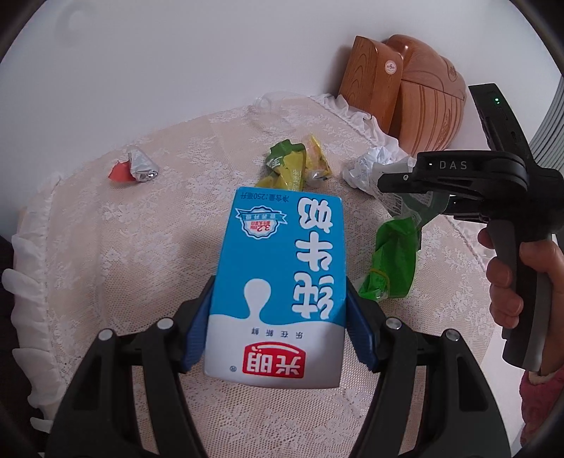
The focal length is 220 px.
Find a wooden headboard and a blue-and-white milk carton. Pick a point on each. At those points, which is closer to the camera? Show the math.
Wooden headboard: at (398, 80), depth ~ 38.7 cm
Blue-and-white milk carton: at (277, 322), depth ~ 8.8 cm
Compare the depths: 8.8 < 38.7
Answer: blue-and-white milk carton
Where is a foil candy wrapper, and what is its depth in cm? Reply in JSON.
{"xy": [143, 169], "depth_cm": 22.4}
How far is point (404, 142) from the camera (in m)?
0.526
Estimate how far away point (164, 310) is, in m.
0.165
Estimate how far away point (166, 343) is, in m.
0.065
